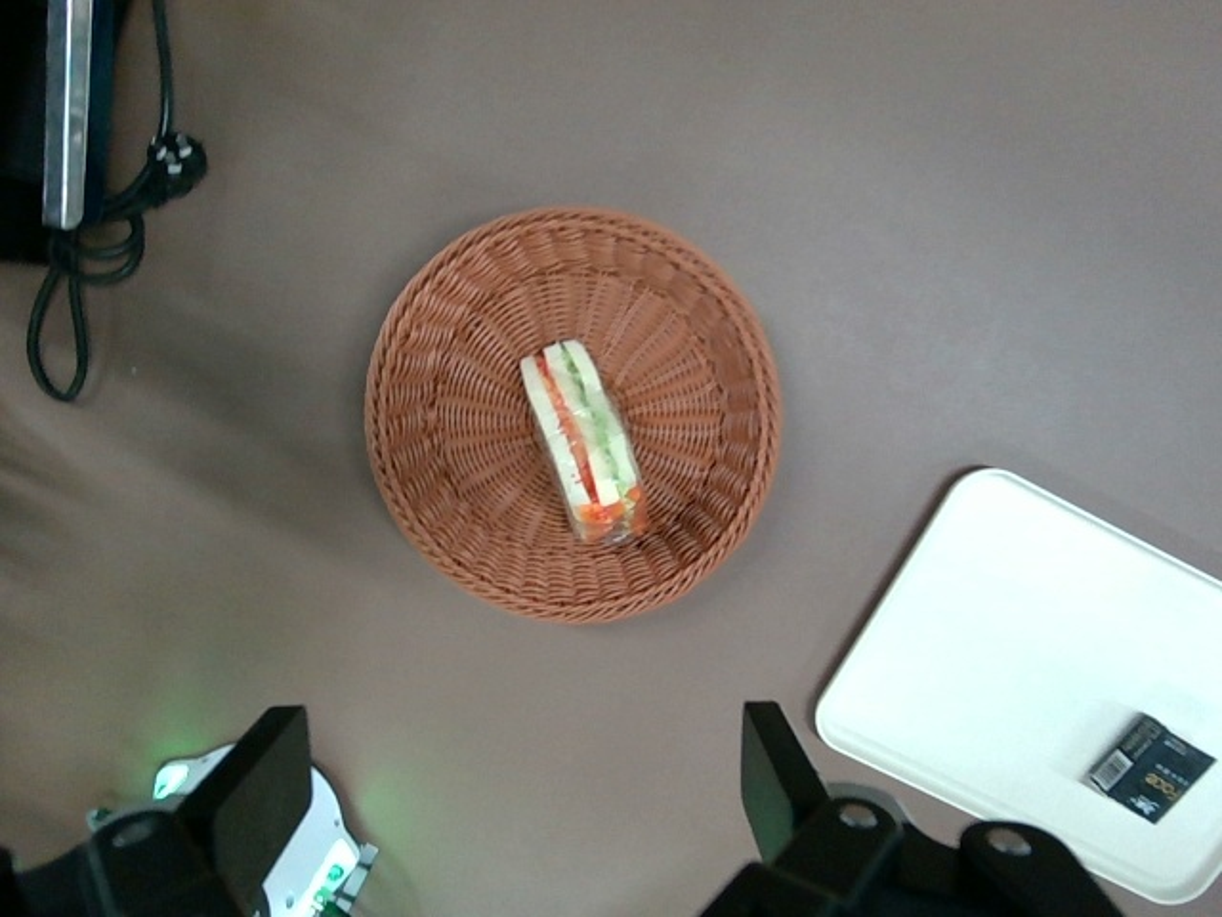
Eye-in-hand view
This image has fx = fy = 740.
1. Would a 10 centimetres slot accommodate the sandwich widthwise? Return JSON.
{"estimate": true}
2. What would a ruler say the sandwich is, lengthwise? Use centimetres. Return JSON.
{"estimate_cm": 14.4}
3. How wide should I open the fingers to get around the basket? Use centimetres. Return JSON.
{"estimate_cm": 29.4}
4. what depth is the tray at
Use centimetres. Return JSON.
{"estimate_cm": 60.8}
